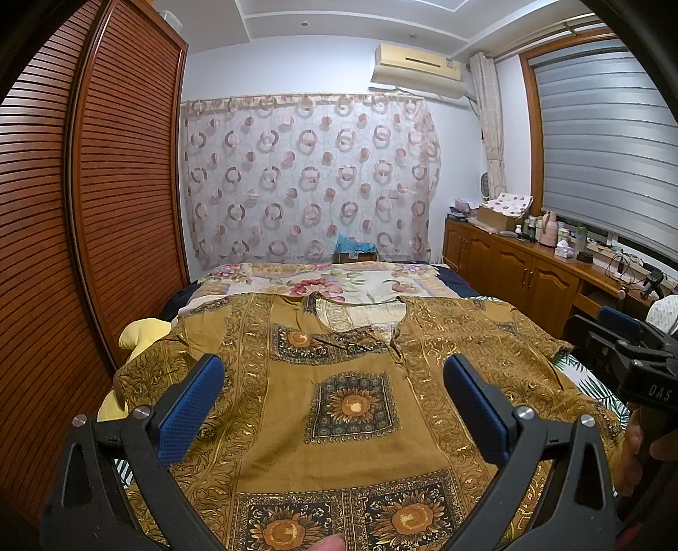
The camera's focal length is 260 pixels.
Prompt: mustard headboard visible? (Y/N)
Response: N

Prompt: what is distance of the mustard-gold printed tunic @ (348, 394) to the camera
Round it. Write "skip" for anything that's not in the picture.
Response: 27 cm

